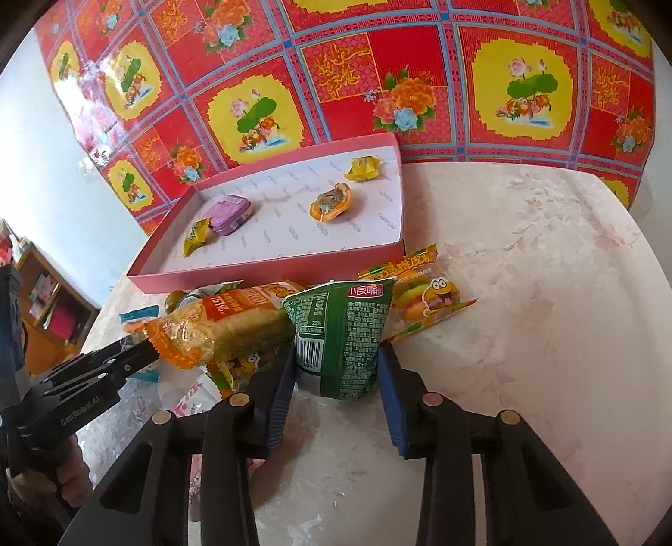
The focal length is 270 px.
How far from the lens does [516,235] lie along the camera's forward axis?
0.156 m

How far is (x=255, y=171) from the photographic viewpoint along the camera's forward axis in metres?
0.301

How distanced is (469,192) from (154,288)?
1.023ft

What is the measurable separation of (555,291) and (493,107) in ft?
0.605

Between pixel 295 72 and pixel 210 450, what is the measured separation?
28.7 centimetres

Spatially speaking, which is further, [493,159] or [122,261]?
[122,261]

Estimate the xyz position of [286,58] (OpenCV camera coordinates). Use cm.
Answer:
(-4.9, -20.9, 19.1)

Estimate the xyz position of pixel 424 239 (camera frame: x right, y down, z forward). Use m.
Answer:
(0.063, -0.024, 0.180)

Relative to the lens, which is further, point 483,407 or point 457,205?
point 457,205

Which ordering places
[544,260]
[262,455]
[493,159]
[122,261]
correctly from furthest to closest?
[122,261] > [493,159] > [544,260] > [262,455]

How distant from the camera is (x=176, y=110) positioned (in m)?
0.240

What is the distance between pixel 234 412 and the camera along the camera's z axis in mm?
68

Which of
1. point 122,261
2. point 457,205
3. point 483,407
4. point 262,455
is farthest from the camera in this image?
point 122,261

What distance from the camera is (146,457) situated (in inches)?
1.79

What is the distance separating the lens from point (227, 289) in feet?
0.503

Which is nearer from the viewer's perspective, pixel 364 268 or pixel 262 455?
pixel 262 455

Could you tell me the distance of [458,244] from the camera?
0.168 meters

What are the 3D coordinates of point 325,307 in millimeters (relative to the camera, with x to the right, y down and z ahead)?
(-4, 14, 110)

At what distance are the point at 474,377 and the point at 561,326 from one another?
62 millimetres

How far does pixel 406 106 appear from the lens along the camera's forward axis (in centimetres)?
21.5

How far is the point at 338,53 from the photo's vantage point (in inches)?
7.18

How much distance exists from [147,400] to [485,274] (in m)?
0.260

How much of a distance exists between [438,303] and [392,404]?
0.059 metres
